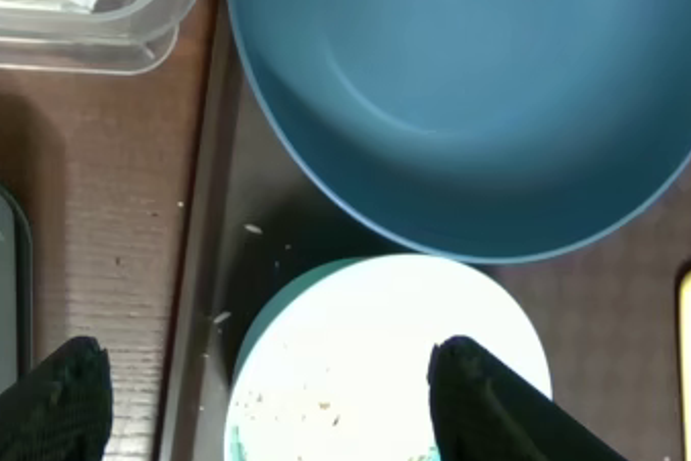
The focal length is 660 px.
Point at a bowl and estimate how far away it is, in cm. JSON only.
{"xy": [367, 311], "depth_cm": 25.1}
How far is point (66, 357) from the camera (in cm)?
8.3
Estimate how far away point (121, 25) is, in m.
0.241
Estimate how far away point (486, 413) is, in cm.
7.4
